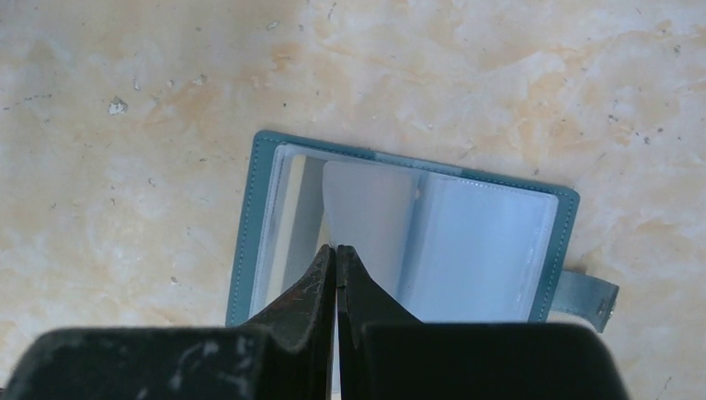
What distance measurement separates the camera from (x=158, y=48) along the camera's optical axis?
0.605ft

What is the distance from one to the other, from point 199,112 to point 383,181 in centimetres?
9.5

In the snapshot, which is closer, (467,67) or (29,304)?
(467,67)

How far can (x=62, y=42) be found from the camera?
0.604ft

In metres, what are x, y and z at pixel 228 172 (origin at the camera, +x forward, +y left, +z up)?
(0.194, 0.061, 0.013)

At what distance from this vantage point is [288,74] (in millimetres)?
186

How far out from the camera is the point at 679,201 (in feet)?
0.638

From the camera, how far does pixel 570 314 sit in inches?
7.88

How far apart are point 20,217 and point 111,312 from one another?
6.6cm

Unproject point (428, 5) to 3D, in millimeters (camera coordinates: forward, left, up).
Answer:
(181, -35, 89)

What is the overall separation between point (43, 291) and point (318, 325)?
202mm

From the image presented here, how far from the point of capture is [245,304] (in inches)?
8.03

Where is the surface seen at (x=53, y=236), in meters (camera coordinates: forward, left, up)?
(0.199, 0.153, -0.019)

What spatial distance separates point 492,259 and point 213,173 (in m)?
0.144

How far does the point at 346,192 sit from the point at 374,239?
2.7 centimetres

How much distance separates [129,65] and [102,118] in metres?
0.029

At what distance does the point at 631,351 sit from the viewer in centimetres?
20.7

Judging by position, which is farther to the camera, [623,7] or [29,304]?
[29,304]

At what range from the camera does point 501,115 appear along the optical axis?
0.618 ft

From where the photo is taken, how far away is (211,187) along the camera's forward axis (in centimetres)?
19.5
